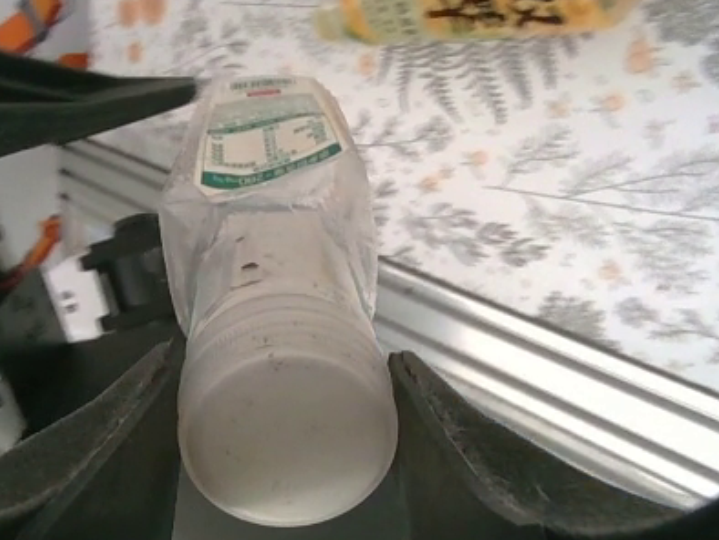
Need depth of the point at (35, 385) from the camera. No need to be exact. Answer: approx. 26 cm
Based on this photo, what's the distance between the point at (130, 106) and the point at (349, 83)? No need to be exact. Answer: approx. 32 cm
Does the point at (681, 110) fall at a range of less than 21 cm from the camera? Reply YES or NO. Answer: NO
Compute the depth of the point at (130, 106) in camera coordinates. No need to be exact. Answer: approx. 22 cm
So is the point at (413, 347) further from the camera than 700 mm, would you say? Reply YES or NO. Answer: NO
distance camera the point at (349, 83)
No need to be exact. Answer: approx. 52 cm
